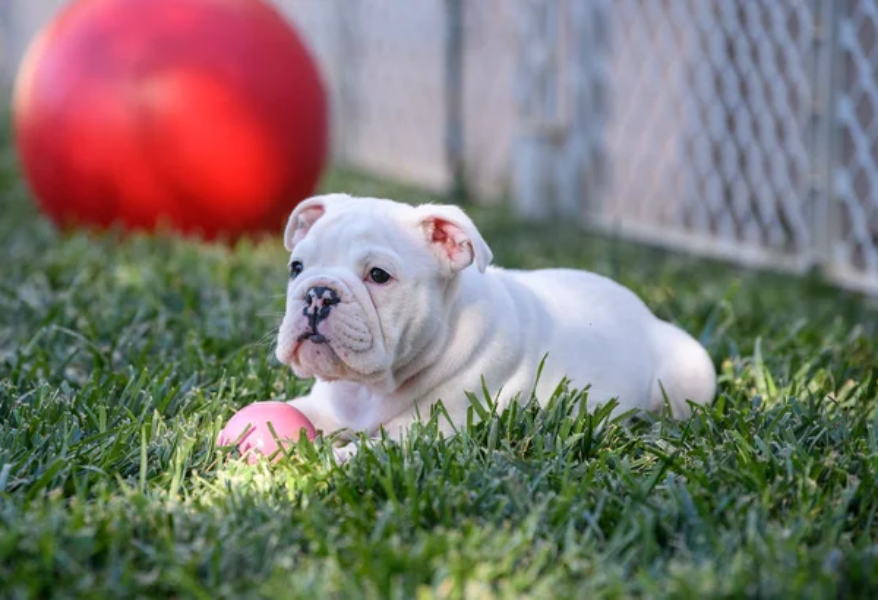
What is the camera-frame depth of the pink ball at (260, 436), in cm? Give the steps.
Edge pixels: (220, 446), (295, 408)
Real size across the line of sight ≈ 18.4 cm
Size in the image = √((295 − 220)² + (446 − 408)²) = 84 px
Focal length ≈ 1180 px
Distance = focal length × real size / size in the image = 1180 × 18.4 / 84 = 258.5 cm
